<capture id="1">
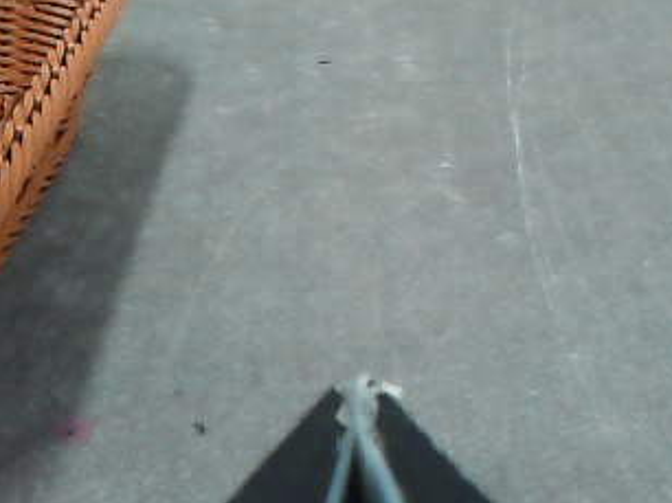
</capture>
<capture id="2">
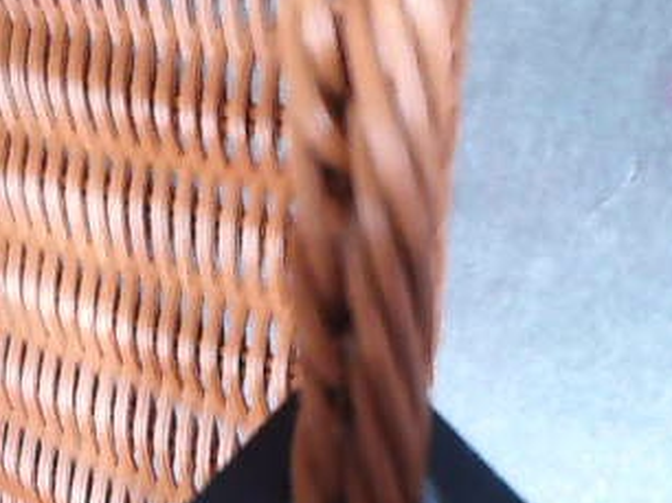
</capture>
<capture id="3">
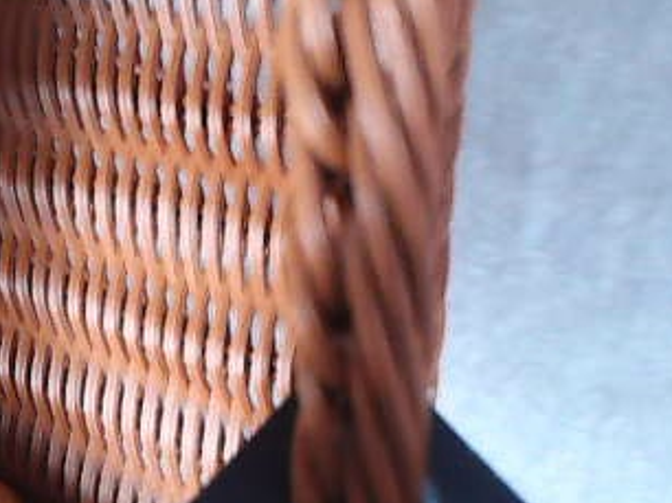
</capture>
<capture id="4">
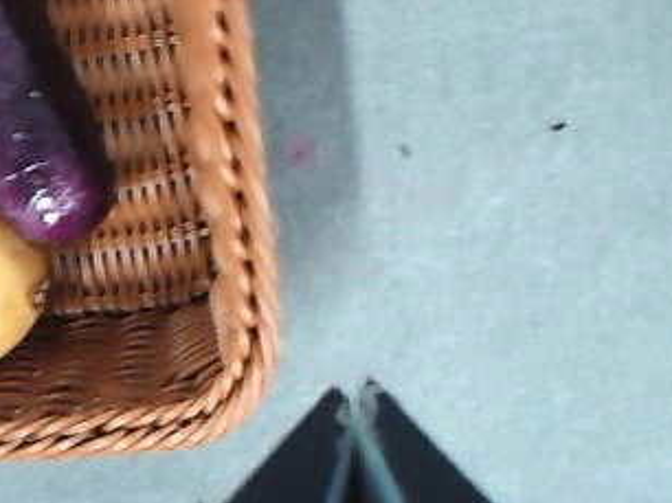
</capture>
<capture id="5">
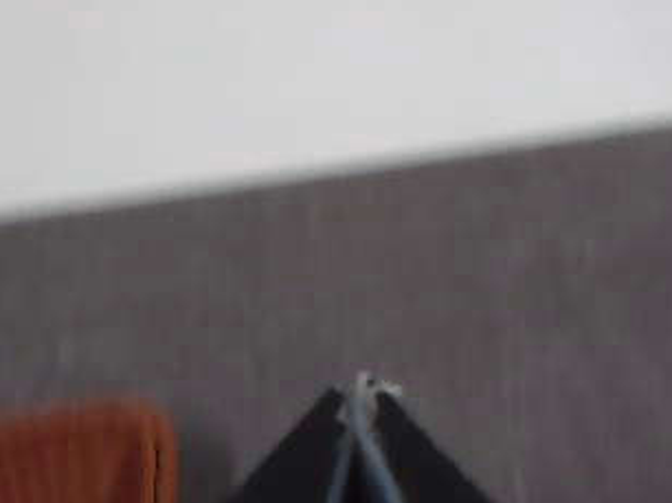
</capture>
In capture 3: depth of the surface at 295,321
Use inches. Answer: Somewhere near 3.8 in.
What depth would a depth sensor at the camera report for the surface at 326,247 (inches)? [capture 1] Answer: Around 14.3 in.
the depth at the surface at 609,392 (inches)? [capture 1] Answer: That's 11.9 in.
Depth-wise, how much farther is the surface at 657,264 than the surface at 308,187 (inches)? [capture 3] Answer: I'd say 8.3 in.
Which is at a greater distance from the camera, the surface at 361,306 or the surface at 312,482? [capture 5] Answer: The surface at 361,306 is the farther one.
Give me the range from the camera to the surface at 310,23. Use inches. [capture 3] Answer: Depth: 3.5 in.
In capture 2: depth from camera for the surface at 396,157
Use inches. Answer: The surface at 396,157 sits about 3.5 in away.
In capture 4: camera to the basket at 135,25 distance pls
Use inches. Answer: 13.5 in or so.
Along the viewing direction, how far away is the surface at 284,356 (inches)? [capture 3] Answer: Around 6.7 in.
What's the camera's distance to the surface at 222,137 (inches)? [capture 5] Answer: That's 30.8 in.
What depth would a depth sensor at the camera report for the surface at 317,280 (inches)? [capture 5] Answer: It's about 27.1 in away.
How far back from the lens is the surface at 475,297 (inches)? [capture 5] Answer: It's about 25.9 in away.
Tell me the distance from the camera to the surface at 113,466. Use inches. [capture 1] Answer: About 11.1 in.
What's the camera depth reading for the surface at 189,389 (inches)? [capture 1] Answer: Around 12.0 in.
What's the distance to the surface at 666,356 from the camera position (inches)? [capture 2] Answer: The camera is 12.1 in from the surface at 666,356.
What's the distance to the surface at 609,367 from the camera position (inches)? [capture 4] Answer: Roughly 13.6 in from the viewpoint.
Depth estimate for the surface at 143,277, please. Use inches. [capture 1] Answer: Roughly 13.8 in.
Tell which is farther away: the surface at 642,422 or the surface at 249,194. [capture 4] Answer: The surface at 642,422 is further.
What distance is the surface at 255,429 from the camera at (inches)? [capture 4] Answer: 14.3 in or so.
